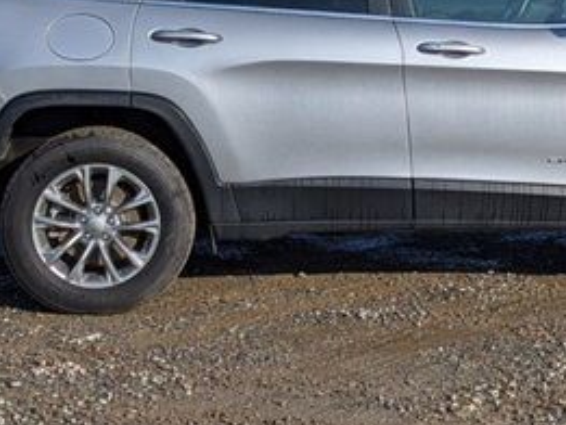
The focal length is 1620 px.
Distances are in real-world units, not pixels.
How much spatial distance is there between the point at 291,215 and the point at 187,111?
0.61 metres

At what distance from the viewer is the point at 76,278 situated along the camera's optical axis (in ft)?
22.3

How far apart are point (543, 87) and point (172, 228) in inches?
64.2

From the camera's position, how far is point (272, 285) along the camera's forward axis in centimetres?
731

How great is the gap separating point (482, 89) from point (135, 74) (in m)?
1.42

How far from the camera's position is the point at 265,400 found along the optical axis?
572cm

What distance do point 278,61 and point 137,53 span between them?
1.90 feet

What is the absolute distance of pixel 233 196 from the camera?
675cm

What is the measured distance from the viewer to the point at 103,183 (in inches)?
267

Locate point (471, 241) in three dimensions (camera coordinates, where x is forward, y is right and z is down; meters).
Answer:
(8.04, 0.94, 0.15)

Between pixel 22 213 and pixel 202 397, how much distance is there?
143 cm

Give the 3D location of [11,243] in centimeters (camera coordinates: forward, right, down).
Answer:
(679, -111, 13)

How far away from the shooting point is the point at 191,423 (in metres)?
5.50

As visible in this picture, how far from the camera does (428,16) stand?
21.9 feet

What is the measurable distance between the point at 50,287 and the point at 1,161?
58 centimetres

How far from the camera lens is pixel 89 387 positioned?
593 cm

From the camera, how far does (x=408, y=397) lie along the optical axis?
18.7 ft

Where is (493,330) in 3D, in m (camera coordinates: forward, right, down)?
(6.47, 0.84, 0.47)
